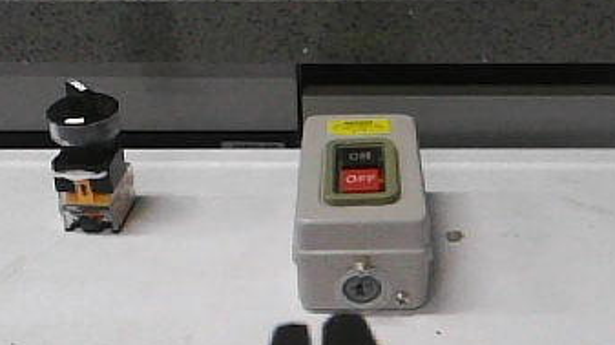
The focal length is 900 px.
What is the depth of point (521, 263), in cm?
42.7
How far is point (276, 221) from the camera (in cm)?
46.6
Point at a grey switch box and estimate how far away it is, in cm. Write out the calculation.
Location: (362, 210)
Opposite edges: (295, 215), (430, 211)
Apparent span = √((430 − 295)² + (215 − 211)²) = 135 px
Real span ≈ 5.7 cm
Distance = focal length × real span / apparent span = 900 × 5.7 / 135 = 38.0 cm
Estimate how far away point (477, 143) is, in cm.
53.3
